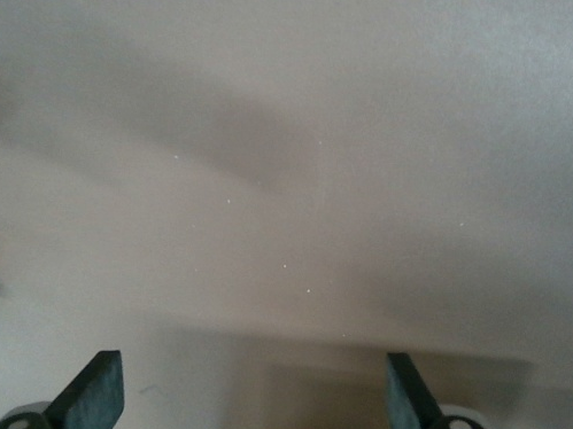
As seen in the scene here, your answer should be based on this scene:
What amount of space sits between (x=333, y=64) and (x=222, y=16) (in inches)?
2.53

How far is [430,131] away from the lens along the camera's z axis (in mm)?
252

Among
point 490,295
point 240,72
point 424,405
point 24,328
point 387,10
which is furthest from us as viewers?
point 24,328

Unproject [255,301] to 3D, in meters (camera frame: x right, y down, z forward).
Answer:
(-0.022, 0.062, 0.320)

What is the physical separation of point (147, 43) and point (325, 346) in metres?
0.240

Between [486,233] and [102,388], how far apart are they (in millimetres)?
235

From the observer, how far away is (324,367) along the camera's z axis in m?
0.346

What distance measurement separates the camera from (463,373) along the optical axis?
13.26 inches

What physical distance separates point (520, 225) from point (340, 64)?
0.149m

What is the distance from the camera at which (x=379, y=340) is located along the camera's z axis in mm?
328

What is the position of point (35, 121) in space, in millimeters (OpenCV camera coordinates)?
(-155, -58, 269)

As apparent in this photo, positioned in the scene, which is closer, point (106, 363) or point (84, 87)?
point (106, 363)

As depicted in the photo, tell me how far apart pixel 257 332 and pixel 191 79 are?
18.8cm

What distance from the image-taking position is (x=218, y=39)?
0.238 meters

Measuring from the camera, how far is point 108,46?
0.245 meters

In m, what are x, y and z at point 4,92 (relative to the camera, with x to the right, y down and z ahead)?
(-0.170, -0.073, 0.262)

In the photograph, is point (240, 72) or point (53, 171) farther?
point (53, 171)

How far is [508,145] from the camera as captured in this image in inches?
9.91

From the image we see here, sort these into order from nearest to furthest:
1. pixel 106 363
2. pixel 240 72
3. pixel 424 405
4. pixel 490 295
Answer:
pixel 424 405, pixel 106 363, pixel 240 72, pixel 490 295

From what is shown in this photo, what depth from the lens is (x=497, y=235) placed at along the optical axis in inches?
11.00

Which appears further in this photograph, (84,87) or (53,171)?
(53,171)

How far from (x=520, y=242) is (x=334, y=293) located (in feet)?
0.405

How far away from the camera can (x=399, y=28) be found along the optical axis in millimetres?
228
